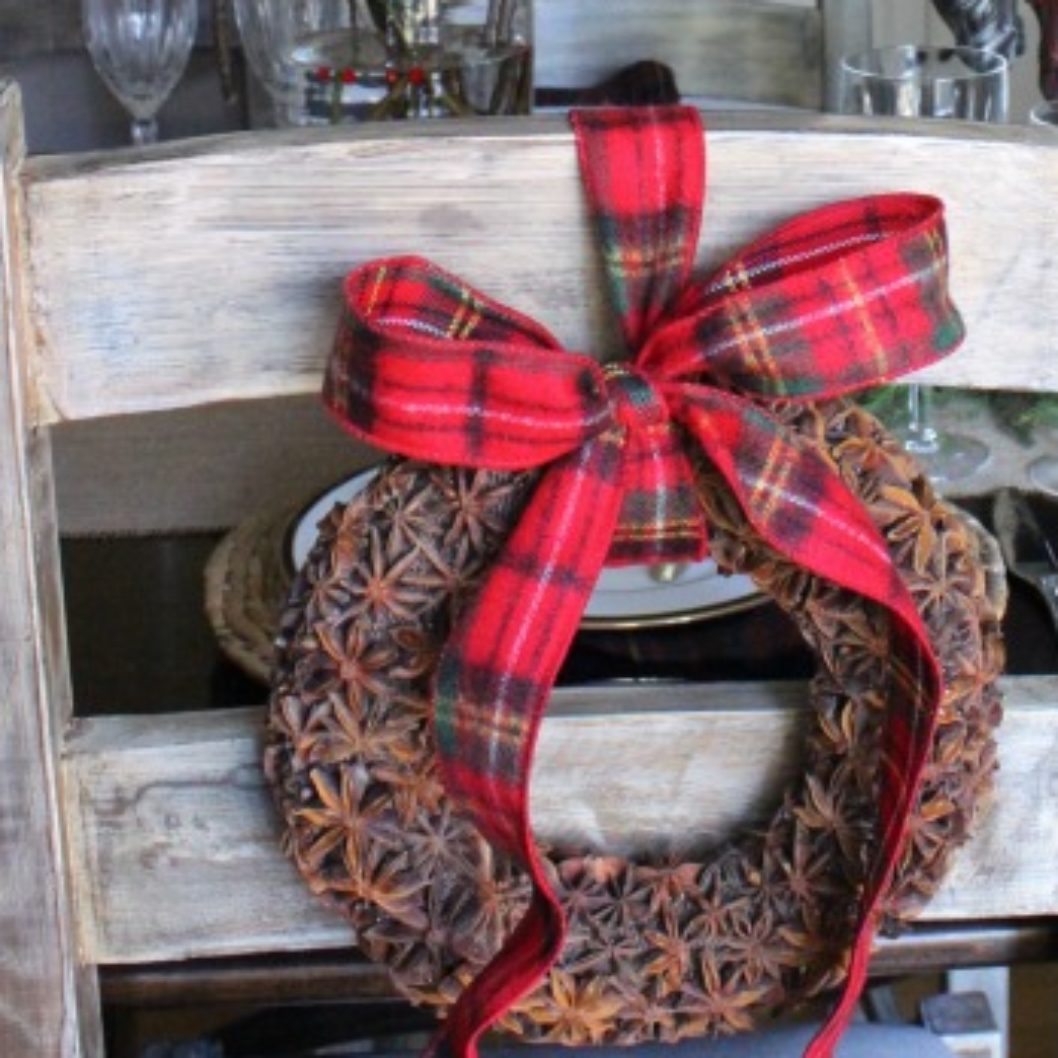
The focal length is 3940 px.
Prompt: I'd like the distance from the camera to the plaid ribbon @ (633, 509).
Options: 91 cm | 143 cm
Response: 143 cm

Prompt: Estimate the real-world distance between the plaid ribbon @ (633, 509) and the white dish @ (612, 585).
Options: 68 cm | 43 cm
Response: 43 cm

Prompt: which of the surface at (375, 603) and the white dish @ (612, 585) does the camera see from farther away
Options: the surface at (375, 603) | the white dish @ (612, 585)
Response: the white dish @ (612, 585)

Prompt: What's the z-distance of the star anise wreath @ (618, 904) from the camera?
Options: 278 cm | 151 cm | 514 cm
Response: 151 cm

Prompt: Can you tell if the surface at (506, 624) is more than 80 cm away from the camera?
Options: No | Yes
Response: Yes

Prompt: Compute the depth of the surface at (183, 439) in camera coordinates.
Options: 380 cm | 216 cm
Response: 216 cm

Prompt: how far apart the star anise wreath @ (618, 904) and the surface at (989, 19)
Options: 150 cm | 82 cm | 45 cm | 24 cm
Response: 82 cm

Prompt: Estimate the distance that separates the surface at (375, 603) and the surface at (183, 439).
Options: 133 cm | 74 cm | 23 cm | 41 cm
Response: 74 cm

